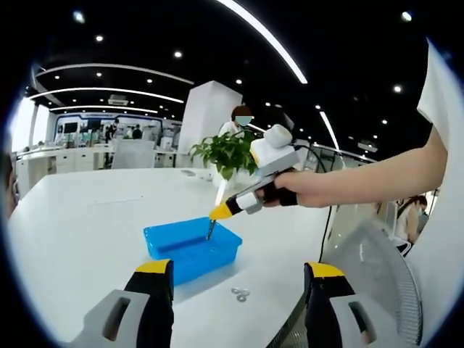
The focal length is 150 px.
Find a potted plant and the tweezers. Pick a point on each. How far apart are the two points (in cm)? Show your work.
Potted plant: at (228, 152), depth ≈ 70.9 cm
Tweezers: at (211, 228), depth ≈ 28.7 cm
Gap in the image plane ≈ 25.0 cm
Depth gap = 70.9 − 28.7 = 42.2 cm
Total distance = √(gap in the image plane² + depth gap²) = √(25.0² + 42.2²) = 49.0 cm
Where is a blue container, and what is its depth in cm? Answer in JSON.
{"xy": [192, 246], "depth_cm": 31.9}
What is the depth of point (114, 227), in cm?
28.7
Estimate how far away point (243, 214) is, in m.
0.562
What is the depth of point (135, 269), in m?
0.203
